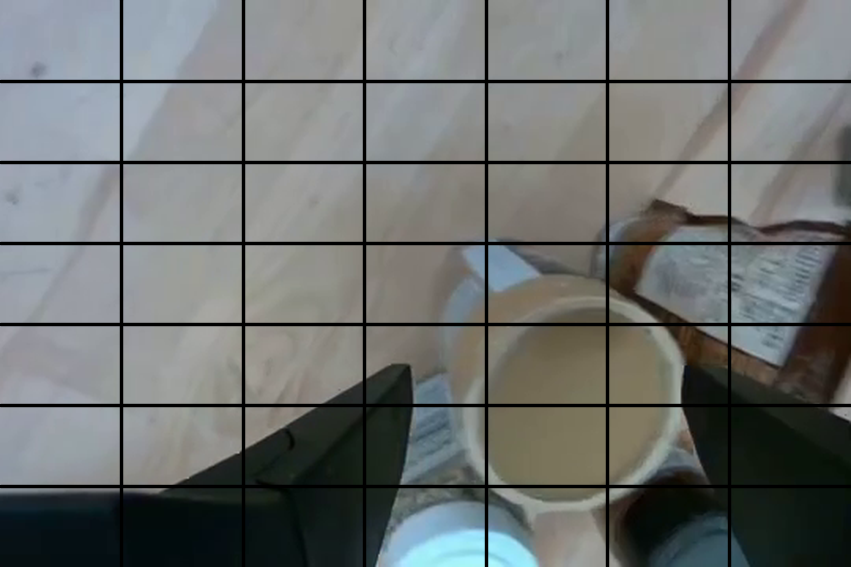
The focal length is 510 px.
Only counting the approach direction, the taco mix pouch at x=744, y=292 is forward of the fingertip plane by 43 millimeters.
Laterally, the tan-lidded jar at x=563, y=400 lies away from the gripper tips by 5 millimeters right.
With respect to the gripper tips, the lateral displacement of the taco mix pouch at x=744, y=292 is 62 millimeters right.
